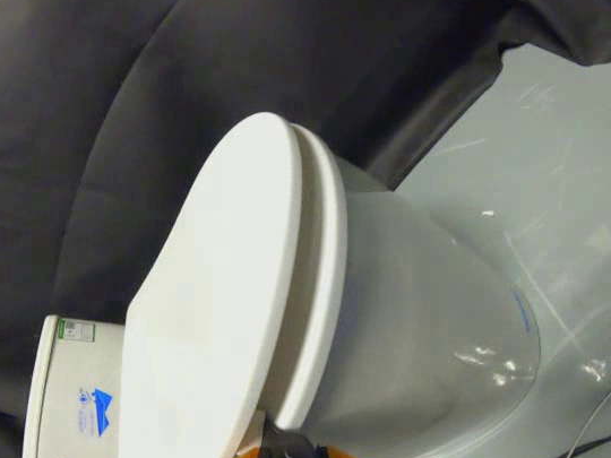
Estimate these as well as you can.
spatial distance the tank at 76,429 to the seat at 317,282 = 44cm
the surface at 25,454 observed depth = 28cm
the tank at 76,429 depth (from camera) = 35cm
lens-to-seat at 317,282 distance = 16cm
which nearer the surface at 220,49 vs the surface at 535,284 = The surface at 535,284
more distant of the surface at 602,369 / the surface at 304,331 = The surface at 602,369
